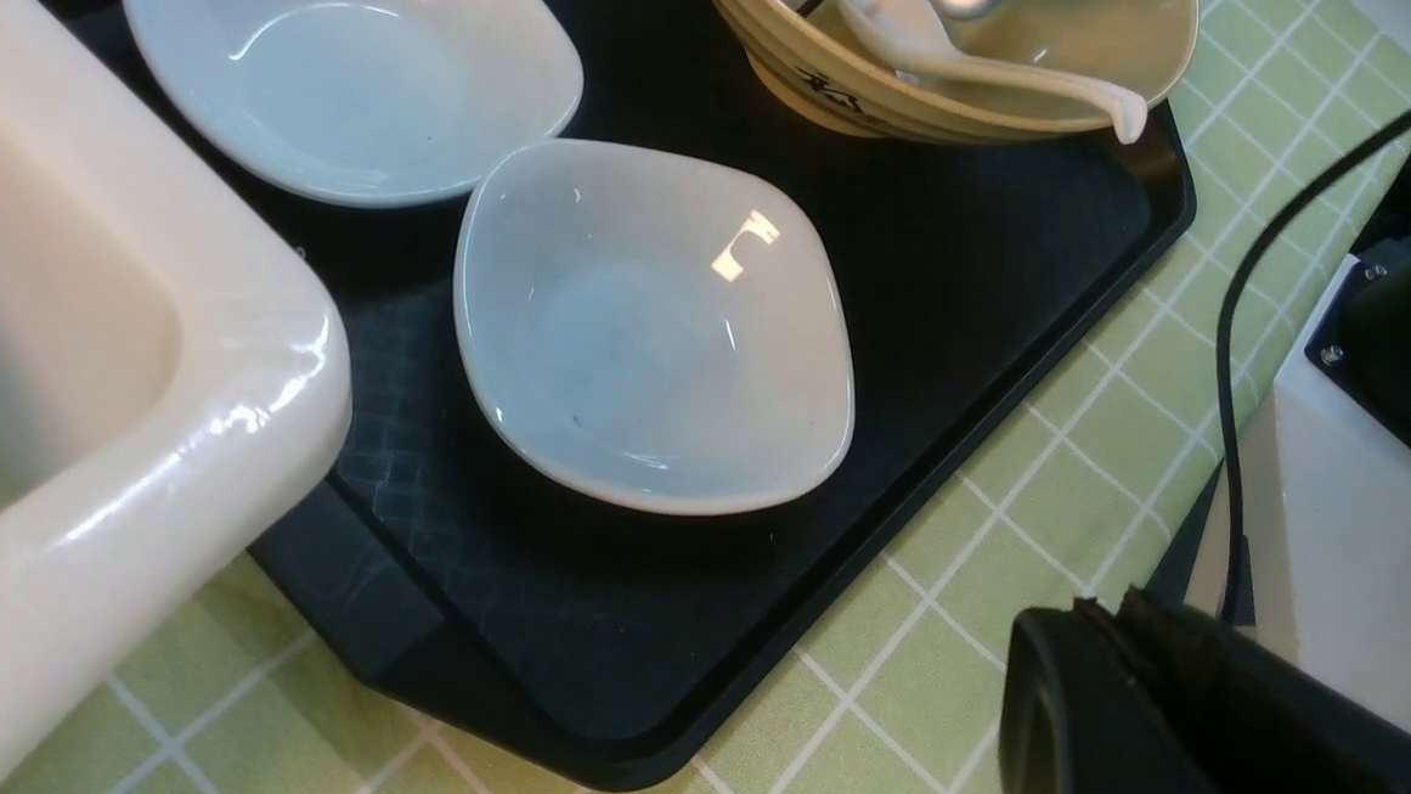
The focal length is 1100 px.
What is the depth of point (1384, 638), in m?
0.434
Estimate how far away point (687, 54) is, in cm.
43.1
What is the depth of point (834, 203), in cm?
41.9
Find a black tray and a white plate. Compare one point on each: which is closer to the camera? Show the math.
Black tray: at (574, 621), depth ≈ 30.8 cm
White plate: at (655, 352), depth ≈ 35.2 cm
Compare the depths: 30.8 < 35.2
Closer to the camera: black tray
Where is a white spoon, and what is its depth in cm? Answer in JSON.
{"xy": [887, 11], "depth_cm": 41.7}
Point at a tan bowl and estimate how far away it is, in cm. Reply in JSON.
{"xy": [1104, 26], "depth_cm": 43.4}
